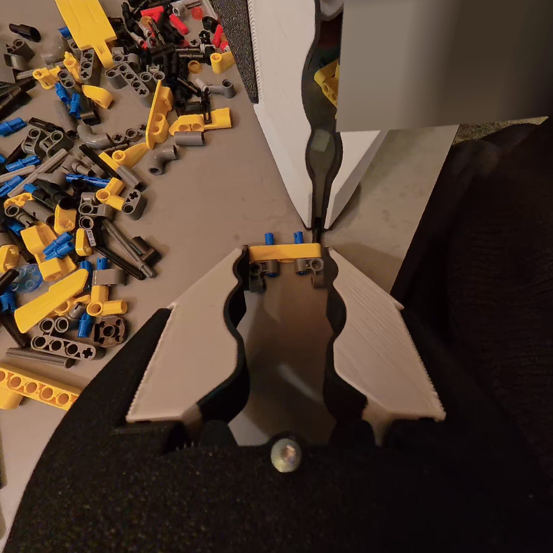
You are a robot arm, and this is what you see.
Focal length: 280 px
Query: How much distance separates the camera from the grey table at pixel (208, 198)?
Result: 165 millimetres
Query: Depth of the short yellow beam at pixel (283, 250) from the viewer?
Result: 147 millimetres
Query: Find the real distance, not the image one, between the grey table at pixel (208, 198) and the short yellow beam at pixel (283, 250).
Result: 57 millimetres
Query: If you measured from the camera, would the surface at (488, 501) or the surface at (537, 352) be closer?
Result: the surface at (488, 501)
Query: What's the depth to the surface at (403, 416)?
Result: 61 millimetres
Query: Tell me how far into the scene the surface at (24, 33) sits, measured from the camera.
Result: 190 millimetres
